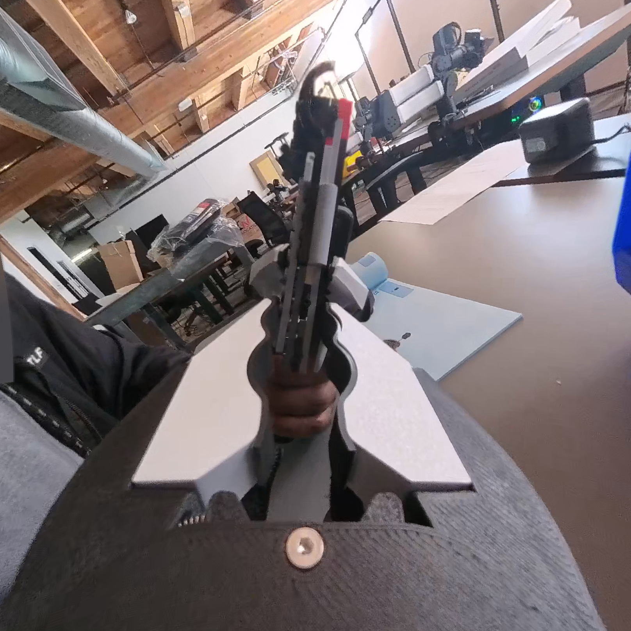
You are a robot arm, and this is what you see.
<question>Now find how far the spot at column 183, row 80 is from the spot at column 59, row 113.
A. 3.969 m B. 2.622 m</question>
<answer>B.</answer>
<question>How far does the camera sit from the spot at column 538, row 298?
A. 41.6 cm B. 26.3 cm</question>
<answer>B.</answer>
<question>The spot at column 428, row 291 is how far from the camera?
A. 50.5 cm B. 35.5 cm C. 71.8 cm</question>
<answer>B.</answer>
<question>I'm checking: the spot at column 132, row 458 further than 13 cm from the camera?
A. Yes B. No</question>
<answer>B.</answer>
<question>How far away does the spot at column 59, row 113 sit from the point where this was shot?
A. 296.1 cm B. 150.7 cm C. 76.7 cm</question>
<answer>A.</answer>
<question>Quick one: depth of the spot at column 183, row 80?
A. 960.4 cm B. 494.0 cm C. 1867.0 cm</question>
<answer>B.</answer>
